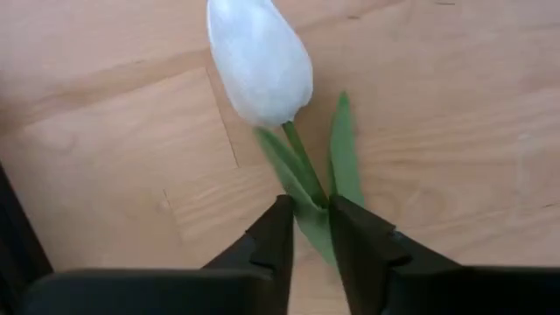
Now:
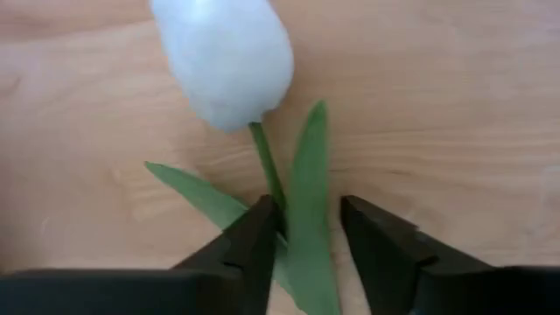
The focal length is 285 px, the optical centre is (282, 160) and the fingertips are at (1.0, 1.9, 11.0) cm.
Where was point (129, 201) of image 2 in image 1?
[177, 226]
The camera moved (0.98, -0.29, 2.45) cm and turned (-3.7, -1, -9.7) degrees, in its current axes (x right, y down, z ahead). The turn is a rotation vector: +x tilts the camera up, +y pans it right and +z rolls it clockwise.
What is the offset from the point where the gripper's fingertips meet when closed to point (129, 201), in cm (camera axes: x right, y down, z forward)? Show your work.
Match in image 1: (177, 226)
Lens distortion: small
Corrected for the turn = (177, 226) rotated by (3.7, 1, 9.7) degrees = (176, 189)
Parallax in x = 176 - 129 = 47 px
Pixels from centre = 176 - 282 = -106 px
Depth = (focal length * move right - pixels from centre * move ahead) / parallax = (285 * 0.98 - (-106) * 2.45) / 47 = (279.3 - (-259.7)) / 47 = 539 / 47 = 11.5 cm
Right of the camera = (x - centre x) * depth / focal length = (129 - 282) * 11.5 / 285 = -6.2 cm
Down from the camera = (y - centre y) * depth / focal length = (201 - 160) * 11.5 / 285 = 1.7 cm
From the fingertips = (right, down, depth) - fingertips = (-6.2, 1.7, 11.5) - (1.0, 1.9, 11.0) = (-7.2, -0.2, 0.5) cm
If I closed now, would that point be between the fingertips? no
